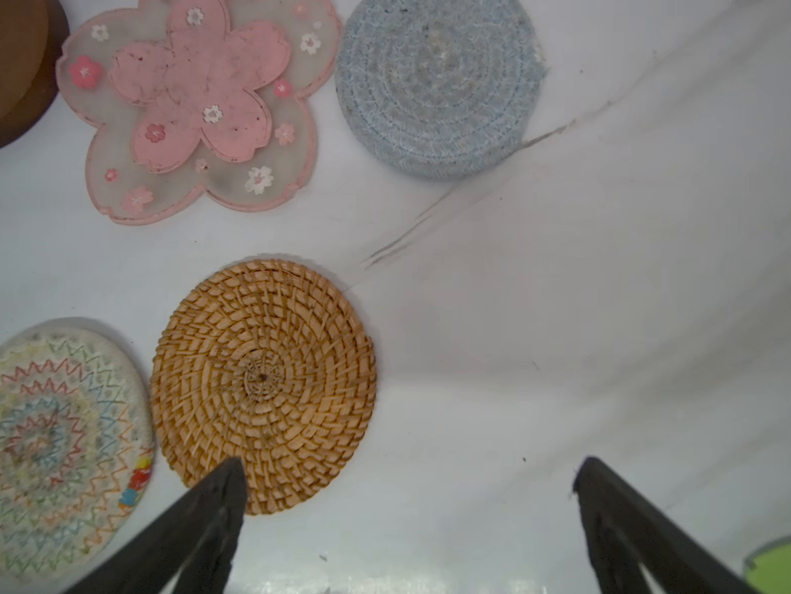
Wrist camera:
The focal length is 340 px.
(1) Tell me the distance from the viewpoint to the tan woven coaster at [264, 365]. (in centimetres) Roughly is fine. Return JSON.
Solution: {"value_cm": 16}
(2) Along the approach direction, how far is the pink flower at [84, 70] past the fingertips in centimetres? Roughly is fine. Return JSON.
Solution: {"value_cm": 15}
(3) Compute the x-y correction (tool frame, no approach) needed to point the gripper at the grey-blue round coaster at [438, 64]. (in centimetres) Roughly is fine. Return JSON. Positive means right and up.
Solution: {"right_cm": 2, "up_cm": 10}
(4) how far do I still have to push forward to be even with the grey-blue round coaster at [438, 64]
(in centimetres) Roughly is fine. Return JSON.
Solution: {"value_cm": 14}
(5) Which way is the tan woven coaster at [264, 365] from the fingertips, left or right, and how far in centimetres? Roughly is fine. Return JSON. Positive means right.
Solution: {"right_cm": -7}
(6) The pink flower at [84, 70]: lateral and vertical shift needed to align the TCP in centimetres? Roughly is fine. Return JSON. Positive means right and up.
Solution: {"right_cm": -17, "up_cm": 10}
